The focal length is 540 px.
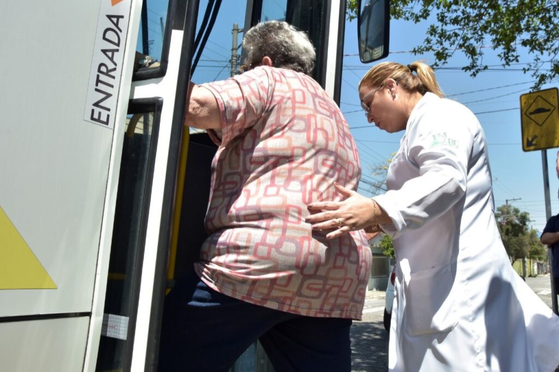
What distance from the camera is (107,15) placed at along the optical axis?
1472 mm

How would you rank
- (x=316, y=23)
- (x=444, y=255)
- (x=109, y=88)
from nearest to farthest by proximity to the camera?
(x=109, y=88) < (x=444, y=255) < (x=316, y=23)

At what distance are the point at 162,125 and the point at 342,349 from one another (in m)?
0.99

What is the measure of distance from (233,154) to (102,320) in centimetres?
63

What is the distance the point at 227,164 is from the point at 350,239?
18.3 inches

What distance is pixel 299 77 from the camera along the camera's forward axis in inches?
71.7

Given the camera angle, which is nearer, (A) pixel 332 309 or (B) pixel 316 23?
(A) pixel 332 309

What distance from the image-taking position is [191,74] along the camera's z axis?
2178 mm

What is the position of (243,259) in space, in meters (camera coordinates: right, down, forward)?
(-0.10, 0.21, 1.55)

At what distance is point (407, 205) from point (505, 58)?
648 cm

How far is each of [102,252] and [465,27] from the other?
6949 mm

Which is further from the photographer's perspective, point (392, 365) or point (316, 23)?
point (316, 23)

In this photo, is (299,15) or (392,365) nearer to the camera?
(392,365)

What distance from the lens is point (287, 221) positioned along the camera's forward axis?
1573mm

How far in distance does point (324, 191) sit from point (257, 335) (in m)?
0.50

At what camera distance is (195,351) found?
1626 millimetres

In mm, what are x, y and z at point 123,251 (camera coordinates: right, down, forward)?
(-436, 182, 1498)

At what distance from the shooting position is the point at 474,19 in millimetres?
7117

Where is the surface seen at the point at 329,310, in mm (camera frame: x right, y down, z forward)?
(157, 391, 1682)

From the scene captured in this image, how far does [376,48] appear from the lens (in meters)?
2.76

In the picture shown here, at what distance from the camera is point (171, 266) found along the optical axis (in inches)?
66.7

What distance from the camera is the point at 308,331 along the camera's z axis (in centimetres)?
178

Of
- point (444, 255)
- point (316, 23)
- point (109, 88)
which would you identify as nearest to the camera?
point (109, 88)
